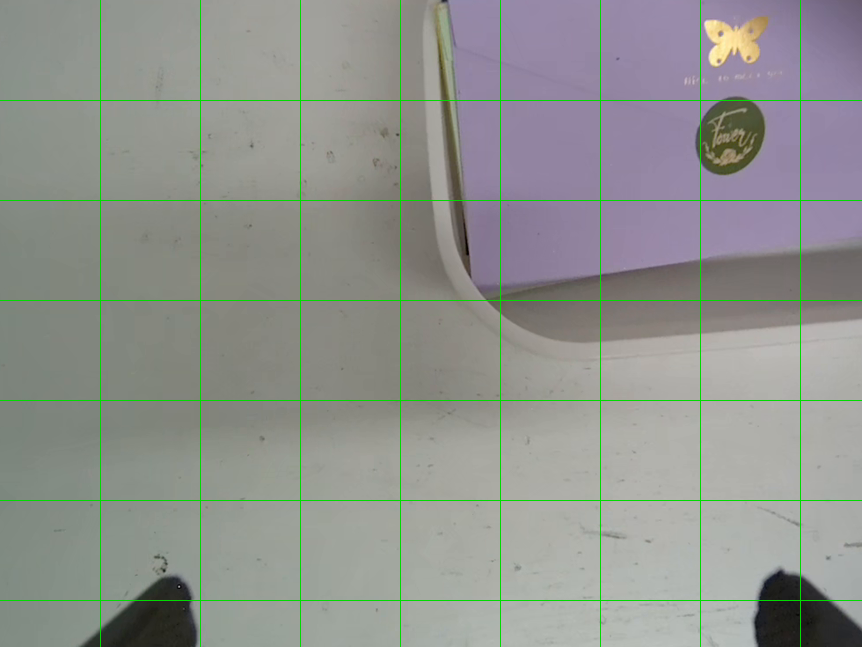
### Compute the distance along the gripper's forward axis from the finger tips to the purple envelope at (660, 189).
16.6 cm.

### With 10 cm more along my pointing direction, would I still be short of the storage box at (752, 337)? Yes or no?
Yes.

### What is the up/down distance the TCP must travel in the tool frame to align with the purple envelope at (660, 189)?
Up 0.7 cm.

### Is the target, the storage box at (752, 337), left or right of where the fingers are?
Right.

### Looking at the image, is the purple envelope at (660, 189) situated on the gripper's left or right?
Right.

